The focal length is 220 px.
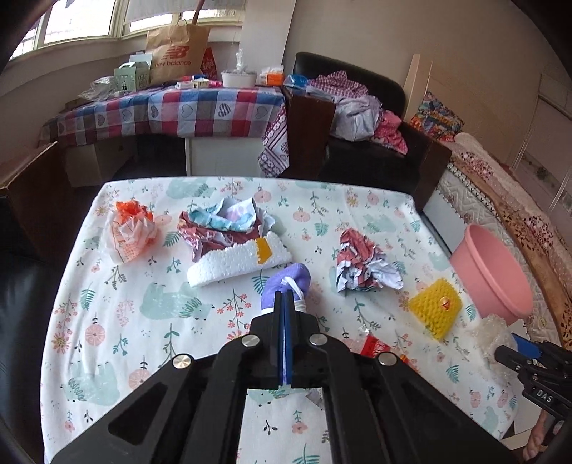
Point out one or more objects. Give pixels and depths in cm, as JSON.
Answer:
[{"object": "orange-white bag", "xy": [131, 228], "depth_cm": 17.1}, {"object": "crumpled red-white paper", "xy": [365, 264], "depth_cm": 20.8}, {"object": "flowered table", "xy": [143, 343], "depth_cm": 13.6}, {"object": "white foam strip", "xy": [240, 264], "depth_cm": 19.0}, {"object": "purple cloth roll", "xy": [288, 282], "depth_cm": 17.8}]

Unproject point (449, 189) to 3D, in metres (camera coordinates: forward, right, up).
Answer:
(0.949, 0.916, 0.294)

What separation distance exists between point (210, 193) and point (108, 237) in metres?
0.14

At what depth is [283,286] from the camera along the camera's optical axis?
178mm

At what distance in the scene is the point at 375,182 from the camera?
96.0cm

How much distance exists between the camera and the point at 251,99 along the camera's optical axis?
710 millimetres

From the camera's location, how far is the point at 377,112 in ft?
2.99

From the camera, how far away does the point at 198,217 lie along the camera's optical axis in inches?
8.42

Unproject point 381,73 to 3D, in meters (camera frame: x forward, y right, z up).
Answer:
(1.121, 0.699, 1.219)

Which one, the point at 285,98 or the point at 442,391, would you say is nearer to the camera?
the point at 442,391

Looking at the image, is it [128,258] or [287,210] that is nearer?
[128,258]

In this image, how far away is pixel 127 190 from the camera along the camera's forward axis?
9.64 inches

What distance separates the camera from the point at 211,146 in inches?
33.84

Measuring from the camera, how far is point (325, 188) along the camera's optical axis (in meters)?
0.32

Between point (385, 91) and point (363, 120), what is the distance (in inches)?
21.72

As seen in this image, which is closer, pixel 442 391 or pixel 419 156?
pixel 442 391

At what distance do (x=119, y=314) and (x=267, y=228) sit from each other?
6.89 inches
